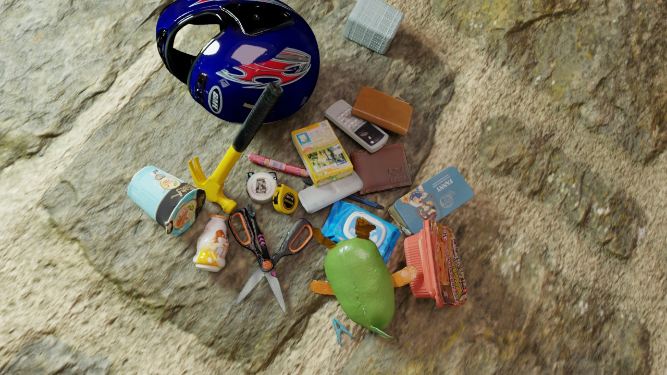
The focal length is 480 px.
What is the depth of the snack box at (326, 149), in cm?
102.4
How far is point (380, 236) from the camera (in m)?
0.968
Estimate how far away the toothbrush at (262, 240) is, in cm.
98.0
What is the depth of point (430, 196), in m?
0.998
